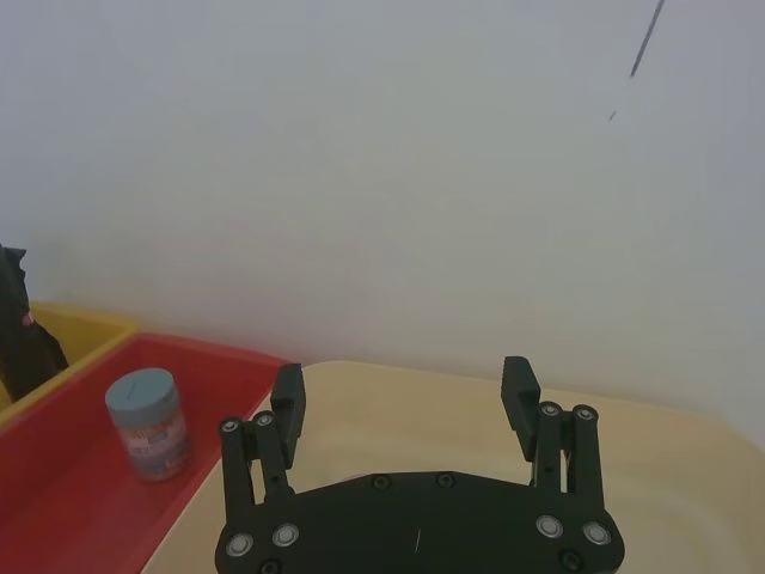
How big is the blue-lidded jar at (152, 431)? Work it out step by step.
Physical span ≈ 8.9 cm
Endpoints: (133, 372), (168, 477)
Span in pixels = √((168 - 133)² + (477 - 372)²) = 111 px
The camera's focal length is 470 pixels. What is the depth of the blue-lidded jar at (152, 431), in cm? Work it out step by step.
Depth = focal length · physical span / span in pixels = 470 · 8.9 / 111 = 37.7 cm
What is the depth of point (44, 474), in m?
0.367
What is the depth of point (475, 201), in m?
0.346
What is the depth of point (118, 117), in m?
0.405
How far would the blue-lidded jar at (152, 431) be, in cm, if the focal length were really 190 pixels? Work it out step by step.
Depth = focal length · physical span / span in pixels = 190 · 8.9 / 111 = 15.2 cm
